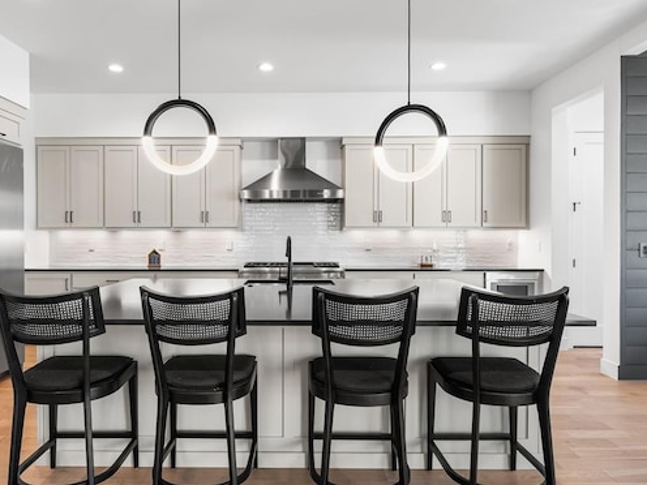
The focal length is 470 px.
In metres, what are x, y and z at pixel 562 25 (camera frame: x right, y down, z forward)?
(1.90, -1.74, 3.92)

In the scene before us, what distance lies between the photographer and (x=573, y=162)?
565 centimetres

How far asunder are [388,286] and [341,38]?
7.06 feet

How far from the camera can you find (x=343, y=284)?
348cm

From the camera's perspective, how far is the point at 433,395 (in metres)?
2.48

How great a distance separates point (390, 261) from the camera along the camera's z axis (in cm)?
600

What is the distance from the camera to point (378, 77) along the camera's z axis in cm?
505

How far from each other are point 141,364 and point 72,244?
393 centimetres

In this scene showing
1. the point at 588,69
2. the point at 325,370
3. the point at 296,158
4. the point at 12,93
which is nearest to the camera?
the point at 325,370

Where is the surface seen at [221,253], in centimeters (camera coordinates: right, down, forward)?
(-130, 14, 584)

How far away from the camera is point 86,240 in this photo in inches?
223

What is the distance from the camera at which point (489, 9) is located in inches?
141

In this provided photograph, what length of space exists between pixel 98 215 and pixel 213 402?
423cm

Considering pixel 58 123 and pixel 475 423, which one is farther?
pixel 58 123

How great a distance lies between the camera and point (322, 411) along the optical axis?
255 centimetres

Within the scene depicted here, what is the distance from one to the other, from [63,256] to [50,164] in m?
1.14

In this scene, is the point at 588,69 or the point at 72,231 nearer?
the point at 588,69

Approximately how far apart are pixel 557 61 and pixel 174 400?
15.6 ft

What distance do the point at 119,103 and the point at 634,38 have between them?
203 inches

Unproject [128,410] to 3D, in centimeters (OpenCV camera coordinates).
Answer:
(-106, 91, 246)

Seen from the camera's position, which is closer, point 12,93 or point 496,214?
point 12,93

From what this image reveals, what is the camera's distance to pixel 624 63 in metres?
4.27

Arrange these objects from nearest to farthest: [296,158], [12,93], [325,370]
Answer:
[325,370]
[12,93]
[296,158]
